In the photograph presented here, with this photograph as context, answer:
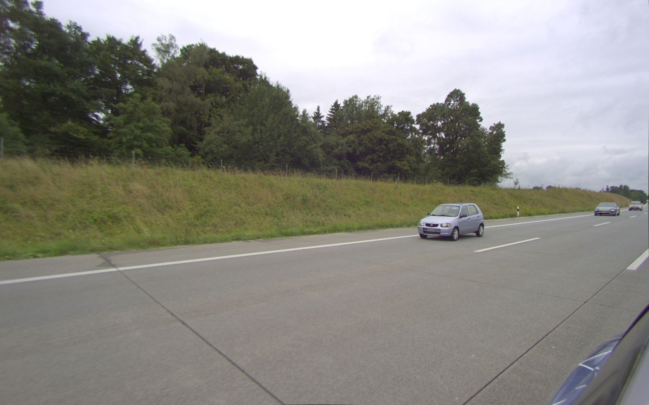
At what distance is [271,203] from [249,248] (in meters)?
9.73

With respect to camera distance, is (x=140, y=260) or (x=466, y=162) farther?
(x=466, y=162)

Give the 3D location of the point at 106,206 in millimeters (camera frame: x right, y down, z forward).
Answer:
(-9191, 330, 14468)

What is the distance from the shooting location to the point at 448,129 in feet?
195

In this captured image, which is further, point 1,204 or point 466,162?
point 466,162

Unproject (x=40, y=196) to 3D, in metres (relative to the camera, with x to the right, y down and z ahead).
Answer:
(-11.36, -0.10, 13.60)

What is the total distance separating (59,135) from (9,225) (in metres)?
25.9

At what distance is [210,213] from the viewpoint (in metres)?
17.0

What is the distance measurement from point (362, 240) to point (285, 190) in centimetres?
1032

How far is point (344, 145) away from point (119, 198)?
27682mm

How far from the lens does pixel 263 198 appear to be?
20.2 meters

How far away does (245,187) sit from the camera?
20834mm

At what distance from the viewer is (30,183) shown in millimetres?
14170

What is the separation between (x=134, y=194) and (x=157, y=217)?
1.81m

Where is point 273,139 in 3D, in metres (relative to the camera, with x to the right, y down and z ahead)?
(-4.32, -5.34, 31.20)

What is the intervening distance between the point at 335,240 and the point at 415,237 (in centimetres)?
351

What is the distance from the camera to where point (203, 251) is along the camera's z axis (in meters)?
9.84

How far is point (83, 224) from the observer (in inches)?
523

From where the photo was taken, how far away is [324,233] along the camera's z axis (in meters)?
15.3

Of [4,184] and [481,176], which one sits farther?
[481,176]

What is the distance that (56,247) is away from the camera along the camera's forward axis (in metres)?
9.86

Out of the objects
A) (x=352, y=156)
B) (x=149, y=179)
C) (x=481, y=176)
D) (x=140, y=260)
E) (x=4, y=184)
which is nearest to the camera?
(x=140, y=260)

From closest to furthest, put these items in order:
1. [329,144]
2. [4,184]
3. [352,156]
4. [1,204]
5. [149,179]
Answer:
[1,204]
[4,184]
[149,179]
[329,144]
[352,156]
